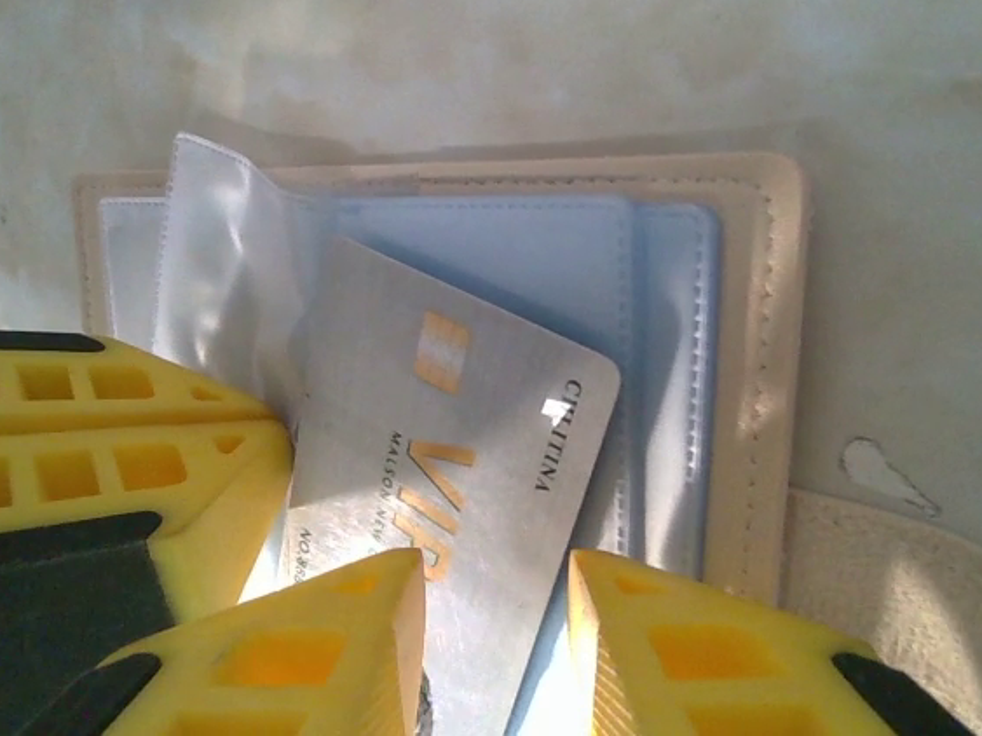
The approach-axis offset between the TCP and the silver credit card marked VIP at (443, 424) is 2 centimeters.
